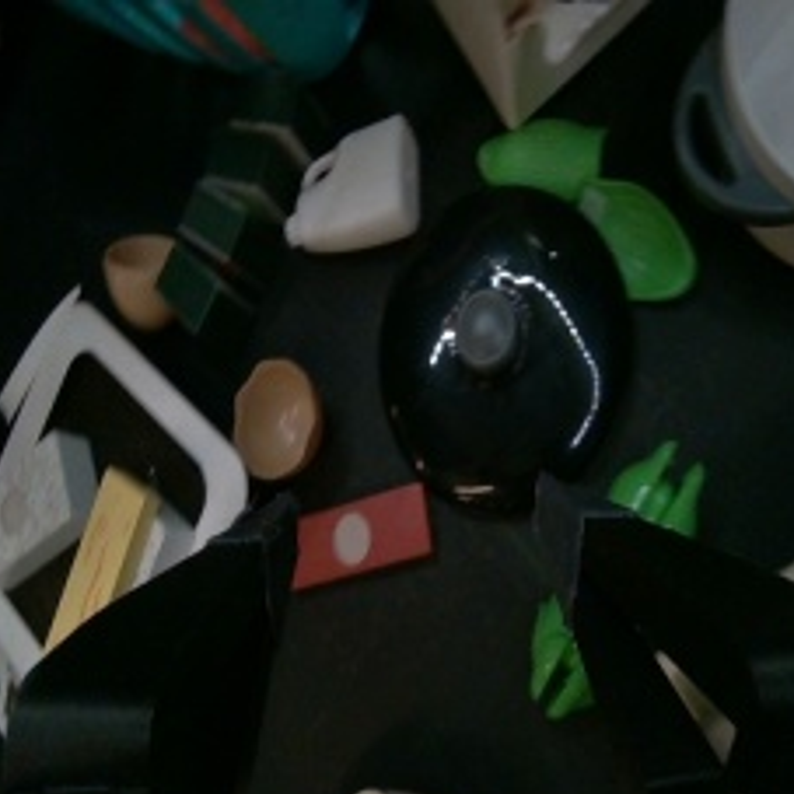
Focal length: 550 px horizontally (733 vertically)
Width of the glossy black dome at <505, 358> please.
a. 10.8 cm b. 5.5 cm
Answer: a. 10.8 cm
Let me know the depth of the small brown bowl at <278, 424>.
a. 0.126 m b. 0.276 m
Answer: b. 0.276 m
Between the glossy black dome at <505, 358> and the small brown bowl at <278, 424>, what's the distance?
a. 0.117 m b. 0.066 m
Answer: a. 0.117 m
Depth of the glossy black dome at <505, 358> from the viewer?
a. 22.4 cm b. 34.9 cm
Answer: a. 22.4 cm
